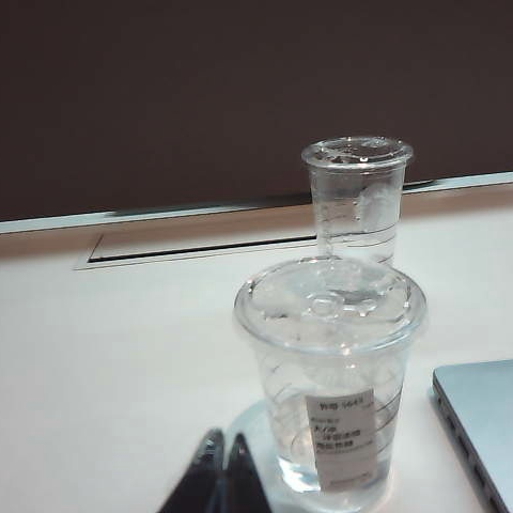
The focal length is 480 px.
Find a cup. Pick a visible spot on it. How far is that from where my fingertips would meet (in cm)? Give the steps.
Where the fingertips would meet: pixel (227, 452), depth ~ 9.5 cm
Cup: pixel (355, 171), depth ~ 38.7 cm
Ahead = object depth - fingertip depth = 38.7 - 9.5 = 29.2 cm
Right of the fingertips ~ 7.3 cm
Down from the fingertips ~ -10.7 cm
Straight-line distance = sqrt(ahead**2 + right**2 + down**2) = sqrt(29.2**2 + 7.3**2 + (-10.7)**2) = 31.9 cm
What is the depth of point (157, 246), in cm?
63.8
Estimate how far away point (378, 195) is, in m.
0.40
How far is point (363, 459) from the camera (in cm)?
24.5
